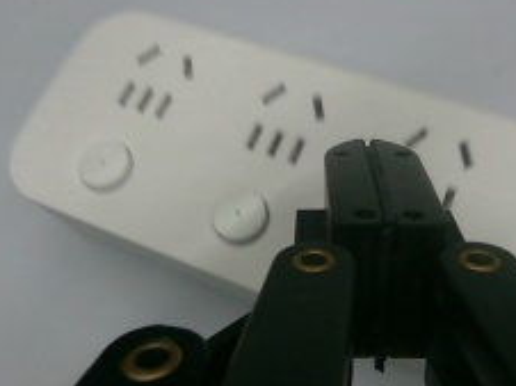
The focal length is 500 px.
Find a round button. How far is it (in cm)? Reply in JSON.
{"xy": [240, 211], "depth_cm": 12.8}
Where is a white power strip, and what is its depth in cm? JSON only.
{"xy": [186, 122], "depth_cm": 14.0}
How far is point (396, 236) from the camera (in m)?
0.084
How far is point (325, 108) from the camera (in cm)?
13.9
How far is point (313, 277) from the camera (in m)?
0.073
